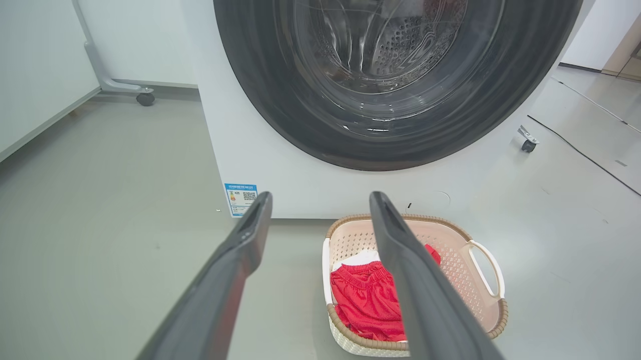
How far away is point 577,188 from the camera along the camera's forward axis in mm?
1007

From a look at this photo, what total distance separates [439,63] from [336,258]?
16.63 inches

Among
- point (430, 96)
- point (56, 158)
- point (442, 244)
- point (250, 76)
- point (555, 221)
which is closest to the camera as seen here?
point (250, 76)

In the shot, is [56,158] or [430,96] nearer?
[430,96]

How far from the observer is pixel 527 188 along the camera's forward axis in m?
0.947

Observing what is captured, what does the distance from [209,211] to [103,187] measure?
322mm

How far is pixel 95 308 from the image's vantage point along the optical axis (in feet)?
1.450

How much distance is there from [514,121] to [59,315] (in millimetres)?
946

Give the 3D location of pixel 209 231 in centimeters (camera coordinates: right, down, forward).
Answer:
(-27.9, 9.9, 60.3)

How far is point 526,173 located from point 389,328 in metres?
1.020

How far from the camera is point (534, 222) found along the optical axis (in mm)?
799

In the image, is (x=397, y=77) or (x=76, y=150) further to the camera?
(x=76, y=150)

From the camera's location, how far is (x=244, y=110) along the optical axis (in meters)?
0.423

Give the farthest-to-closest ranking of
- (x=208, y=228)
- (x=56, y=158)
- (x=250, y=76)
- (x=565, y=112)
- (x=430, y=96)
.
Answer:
(x=565, y=112), (x=56, y=158), (x=208, y=228), (x=430, y=96), (x=250, y=76)

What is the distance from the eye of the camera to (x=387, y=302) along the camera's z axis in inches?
17.74

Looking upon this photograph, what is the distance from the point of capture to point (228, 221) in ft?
2.075

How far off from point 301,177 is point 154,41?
39.04 inches

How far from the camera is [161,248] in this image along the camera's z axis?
0.552m

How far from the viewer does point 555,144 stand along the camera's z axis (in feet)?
4.136

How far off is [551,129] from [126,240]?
2.049 metres

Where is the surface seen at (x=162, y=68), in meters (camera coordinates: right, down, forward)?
(-0.709, -0.554, 1.050)

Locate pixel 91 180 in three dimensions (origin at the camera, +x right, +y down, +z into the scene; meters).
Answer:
(-0.665, -0.033, 0.674)

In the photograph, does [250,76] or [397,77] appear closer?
[250,76]
